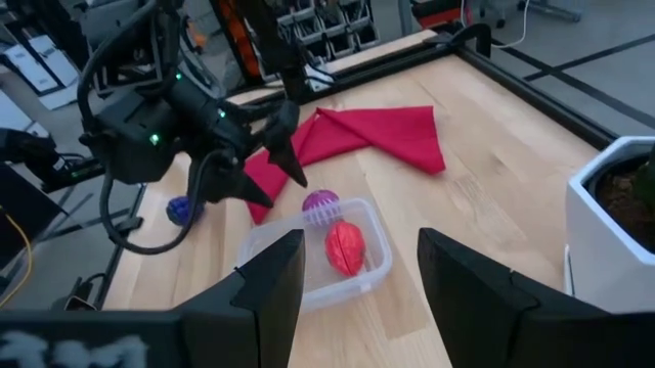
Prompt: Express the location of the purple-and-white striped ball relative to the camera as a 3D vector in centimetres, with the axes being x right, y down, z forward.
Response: [-0.9, 3.7, 43.0]

